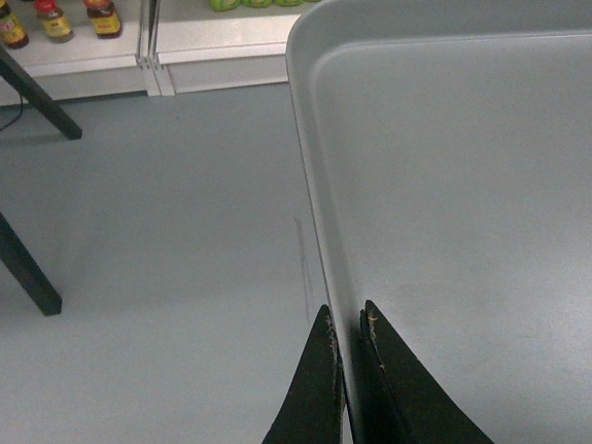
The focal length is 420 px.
What's the range from the camera to the spot at pixel (123,63)? Answer in centimetres. Answer in a sentence.
From where the picture was taken, the spot at pixel (123,63) is about 120.7 centimeters away.
I'd like the distance from the camera to the spot at pixel (309,436). Answer in centimetres. Answer in a sentence.
The z-distance from the camera to the spot at pixel (309,436) is 6.2 centimeters.
Which one is less deep in the scene, the spot at pixel (170,69) or the spot at pixel (339,55)? Answer in a sentence.
Between the spot at pixel (170,69) and the spot at pixel (339,55), the lens is nearest to the spot at pixel (339,55).
please estimate depth for the spot at pixel (350,344)
Answer in centimetres. Answer in a sentence.
Looking through the camera, the spot at pixel (350,344) is about 8.7 centimeters away.
Find the depth of the spot at pixel (571,418). Answer in centimetres. Answer in a sentence.
The distance from the camera to the spot at pixel (571,418) is 9.2 centimeters.
